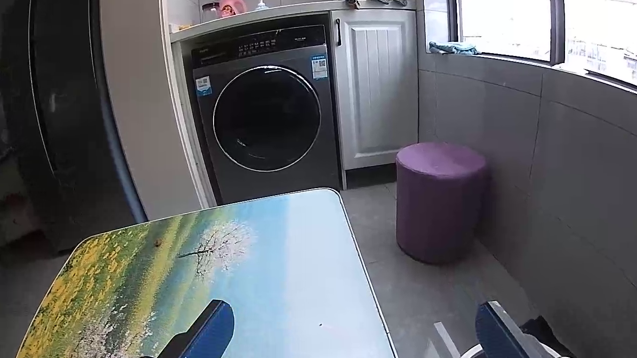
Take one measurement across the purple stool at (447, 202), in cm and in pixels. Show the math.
Physical span ≈ 28.3 cm
Opposite edges: (396, 202), (481, 202)
Span in the image = 481 - 396 = 85 px
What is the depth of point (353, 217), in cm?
127.8
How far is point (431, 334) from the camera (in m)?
0.746
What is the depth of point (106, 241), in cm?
41.1
